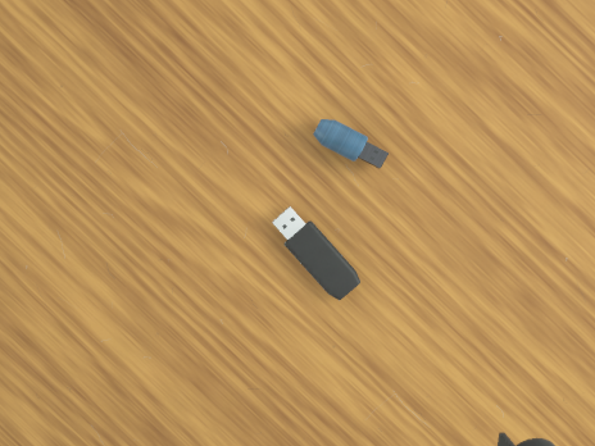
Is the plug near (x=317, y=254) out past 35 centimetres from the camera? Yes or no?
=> No
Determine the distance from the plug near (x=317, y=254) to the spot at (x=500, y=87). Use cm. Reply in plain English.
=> Close to 11.7 centimetres.
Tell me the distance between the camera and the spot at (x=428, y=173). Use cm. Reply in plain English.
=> It's about 27.1 centimetres away.
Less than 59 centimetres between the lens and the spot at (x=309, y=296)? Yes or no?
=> Yes
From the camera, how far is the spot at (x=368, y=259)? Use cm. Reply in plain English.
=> It's 27.2 centimetres away.
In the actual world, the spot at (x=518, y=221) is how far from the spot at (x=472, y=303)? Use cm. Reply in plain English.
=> Roughly 4.5 centimetres.
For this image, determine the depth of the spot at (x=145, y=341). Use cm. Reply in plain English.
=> Around 26.9 centimetres.
